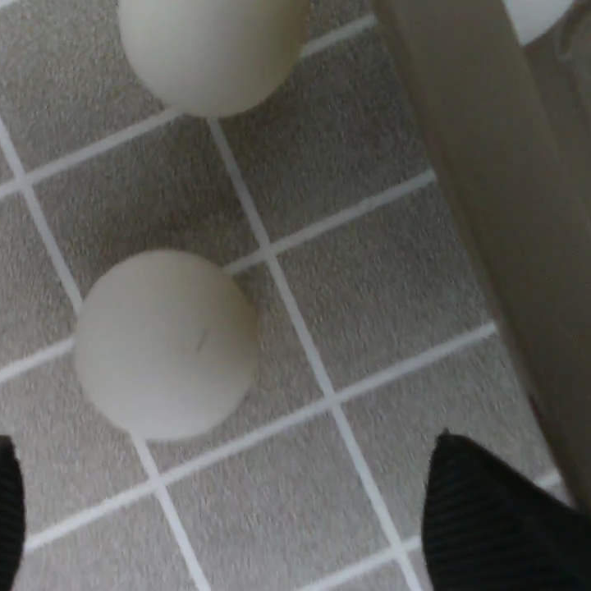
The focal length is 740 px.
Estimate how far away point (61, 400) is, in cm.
18.3
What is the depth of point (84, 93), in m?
0.182
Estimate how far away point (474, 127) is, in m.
0.098
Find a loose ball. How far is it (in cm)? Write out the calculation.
Pixel: (165, 345)
Edge pixels: (106, 273), (227, 418)
Size in pixels = sqrt((227 - 106)^2 + (418 - 273)^2) = 189 px
Physical size ≈ 3.9 cm
Distance = focal length * physical size / size in pixels = 740 * 3.9 / 189 = 15.3 cm
